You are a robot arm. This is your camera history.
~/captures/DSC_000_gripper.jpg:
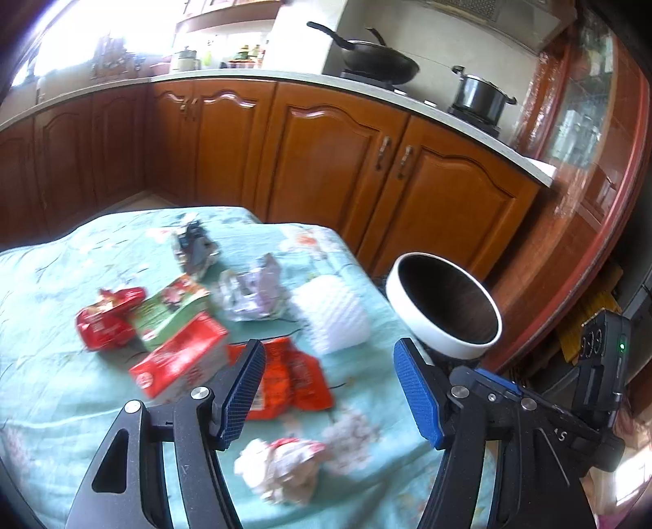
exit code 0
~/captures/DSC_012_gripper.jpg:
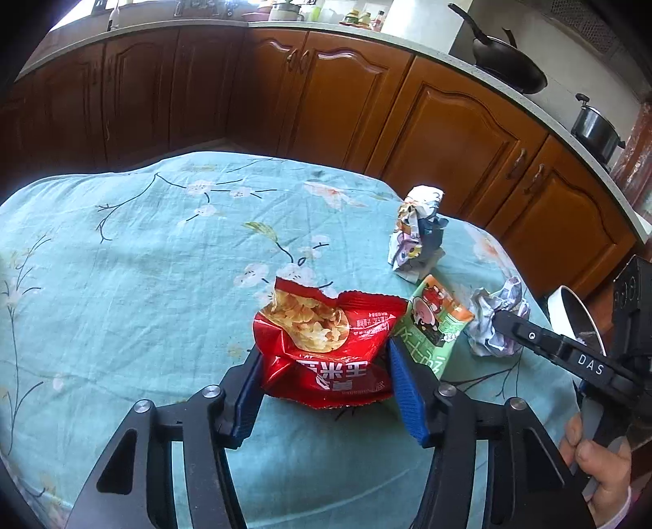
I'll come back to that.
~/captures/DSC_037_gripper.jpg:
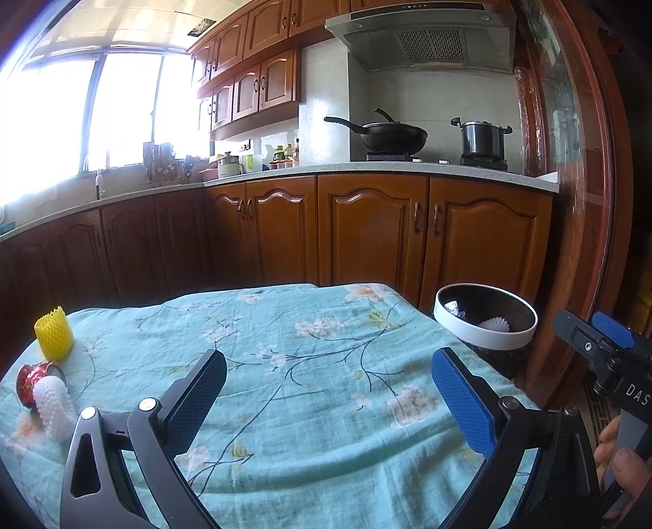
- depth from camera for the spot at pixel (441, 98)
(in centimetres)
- Estimated at 103 cm.
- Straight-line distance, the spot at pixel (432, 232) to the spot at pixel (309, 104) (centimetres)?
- They're about 98 cm apart.
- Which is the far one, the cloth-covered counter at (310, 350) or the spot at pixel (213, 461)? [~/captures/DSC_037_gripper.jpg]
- The cloth-covered counter at (310, 350) lies farther out.
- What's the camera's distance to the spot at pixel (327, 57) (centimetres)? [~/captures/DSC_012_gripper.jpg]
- The spot at pixel (327, 57) sits about 66 cm away.
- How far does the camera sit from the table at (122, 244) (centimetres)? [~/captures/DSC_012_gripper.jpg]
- Maybe 15 cm.
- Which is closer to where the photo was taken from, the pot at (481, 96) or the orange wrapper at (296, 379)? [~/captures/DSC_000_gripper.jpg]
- Pretty sure it's the orange wrapper.
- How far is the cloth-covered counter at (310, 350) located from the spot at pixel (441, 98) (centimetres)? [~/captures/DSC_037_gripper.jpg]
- Just about 137 cm.
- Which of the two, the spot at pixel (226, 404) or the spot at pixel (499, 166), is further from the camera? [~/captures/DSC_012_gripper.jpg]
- The spot at pixel (499, 166) is more distant.
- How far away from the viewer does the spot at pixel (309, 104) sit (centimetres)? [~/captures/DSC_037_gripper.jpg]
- The depth is 120 cm.
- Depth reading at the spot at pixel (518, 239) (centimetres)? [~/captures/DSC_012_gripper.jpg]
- 60 cm from the camera.
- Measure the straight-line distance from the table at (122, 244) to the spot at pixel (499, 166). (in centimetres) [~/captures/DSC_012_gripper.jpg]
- Straight line: 79 cm.
